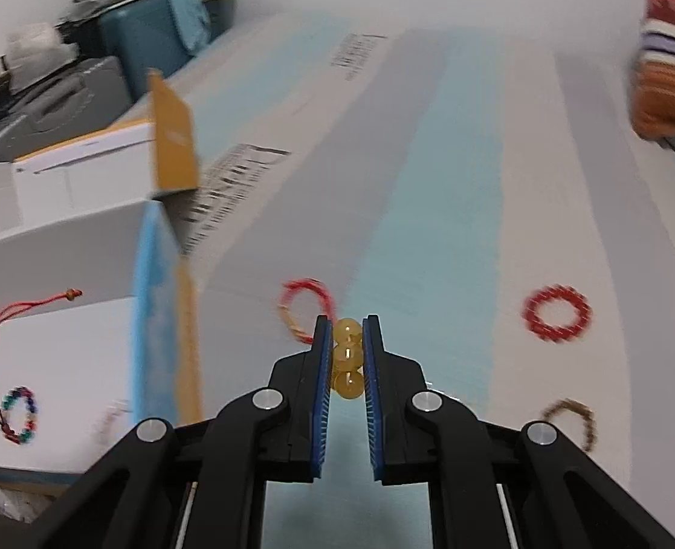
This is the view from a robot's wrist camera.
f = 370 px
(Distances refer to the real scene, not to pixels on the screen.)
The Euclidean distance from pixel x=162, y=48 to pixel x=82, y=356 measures 94.1cm.
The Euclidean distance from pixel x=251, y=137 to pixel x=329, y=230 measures 28.8cm.
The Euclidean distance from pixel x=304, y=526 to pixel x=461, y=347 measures 20.5cm.
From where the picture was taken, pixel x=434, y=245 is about 41.1cm away.
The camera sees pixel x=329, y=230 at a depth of 43.5cm.
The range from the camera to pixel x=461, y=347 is 32.3cm.
